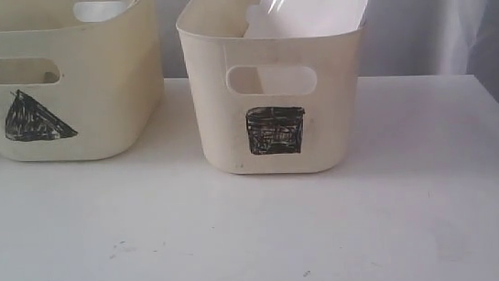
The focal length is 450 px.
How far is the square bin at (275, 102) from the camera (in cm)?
43.9
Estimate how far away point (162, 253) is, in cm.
39.4
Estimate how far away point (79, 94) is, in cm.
47.1
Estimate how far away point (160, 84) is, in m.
0.659
